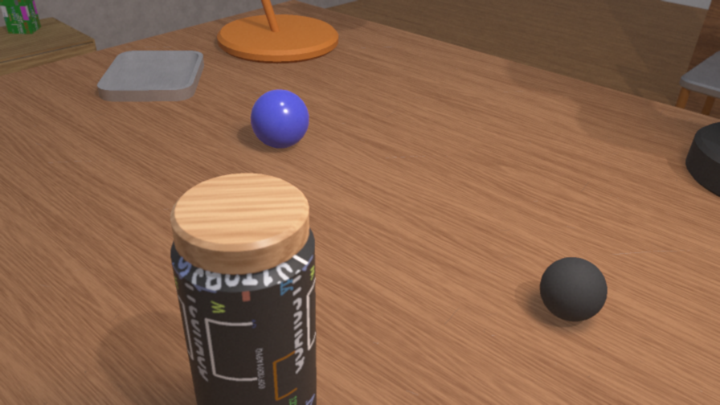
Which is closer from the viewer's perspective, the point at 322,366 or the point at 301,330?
the point at 301,330

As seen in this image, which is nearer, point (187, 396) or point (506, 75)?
point (187, 396)

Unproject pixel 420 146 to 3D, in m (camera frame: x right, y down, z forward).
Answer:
(0.061, -0.057, 0.611)

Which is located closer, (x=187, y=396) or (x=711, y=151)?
(x=187, y=396)

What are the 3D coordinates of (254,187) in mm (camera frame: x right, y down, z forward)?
(-46, -6, 261)

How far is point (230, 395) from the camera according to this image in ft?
0.882

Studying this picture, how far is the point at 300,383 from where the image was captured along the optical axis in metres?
0.282

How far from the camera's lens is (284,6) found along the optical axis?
1016mm

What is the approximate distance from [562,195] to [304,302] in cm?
35.3

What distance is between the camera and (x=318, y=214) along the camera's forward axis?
0.504 metres

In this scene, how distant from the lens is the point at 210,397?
0.904 feet

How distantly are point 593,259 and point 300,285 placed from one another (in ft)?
0.973

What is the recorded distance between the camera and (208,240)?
8.99 inches

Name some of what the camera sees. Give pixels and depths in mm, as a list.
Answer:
- ball (573, 289): 383 mm
- jar (247, 290): 235 mm
- tray (152, 76): 733 mm

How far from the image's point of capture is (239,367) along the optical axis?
258mm

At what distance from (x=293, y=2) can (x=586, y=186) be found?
66.4cm

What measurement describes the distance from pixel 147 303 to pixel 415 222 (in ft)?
0.711

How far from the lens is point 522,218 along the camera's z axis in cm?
50.9
